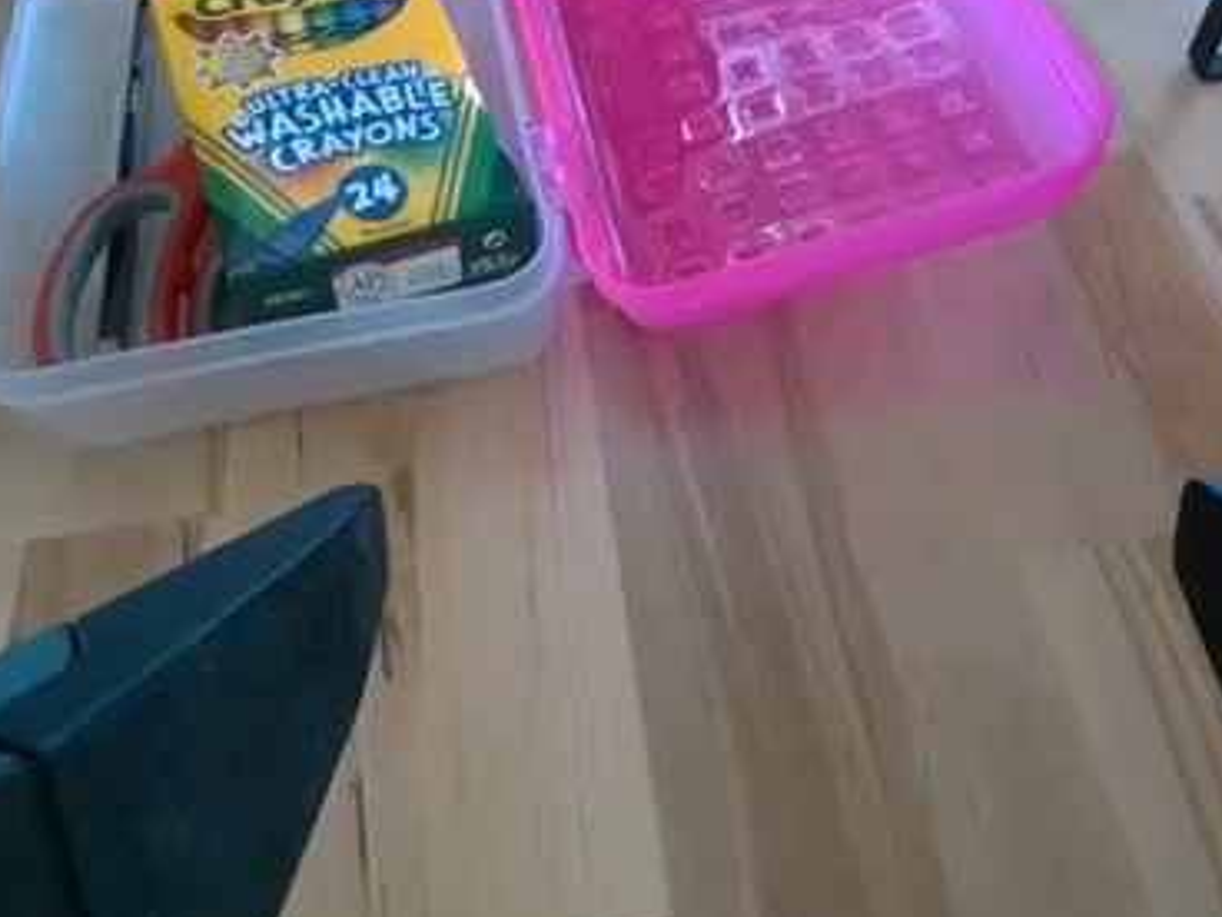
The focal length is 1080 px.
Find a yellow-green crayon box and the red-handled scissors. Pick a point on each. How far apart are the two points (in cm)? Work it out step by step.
Yellow-green crayon box: pixel (366, 191), depth ≈ 25.1 cm
Red-handled scissors: pixel (177, 267), depth ≈ 26.7 cm
Difference in the image plane ≈ 5.5 cm
Depth difference = 26.7 - 25.1 = 1.6 cm
Distance = √(difference in the image plane² + depth difference²) = √(5.5² + 1.6²) = 5.7 cm
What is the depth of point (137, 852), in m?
0.068
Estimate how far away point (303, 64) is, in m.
0.270
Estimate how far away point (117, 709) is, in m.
0.065
